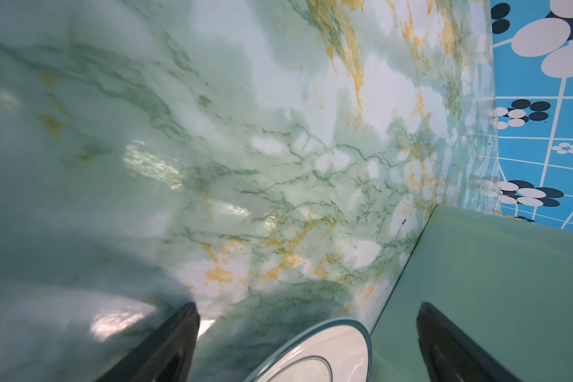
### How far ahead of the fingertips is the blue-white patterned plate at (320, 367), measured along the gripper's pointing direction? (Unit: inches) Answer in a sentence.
The gripper's remaining advance to be level with the blue-white patterned plate at (320, 367) is 1.2 in.

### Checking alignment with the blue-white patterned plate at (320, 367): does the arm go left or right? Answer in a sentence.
For alignment with the blue-white patterned plate at (320, 367), the direction of travel is right.

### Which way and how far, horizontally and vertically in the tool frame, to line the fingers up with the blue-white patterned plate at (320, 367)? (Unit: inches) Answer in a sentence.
To line the gripper up with the blue-white patterned plate at (320, 367) in its own frame, it should move 0.5 in right and 4.0 in down.

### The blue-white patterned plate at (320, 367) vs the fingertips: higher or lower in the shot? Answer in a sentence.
In the shot, the blue-white patterned plate at (320, 367) appears lower than the fingertips.

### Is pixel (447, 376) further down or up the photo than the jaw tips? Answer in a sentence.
In the photo, pixel (447, 376) appears further down.

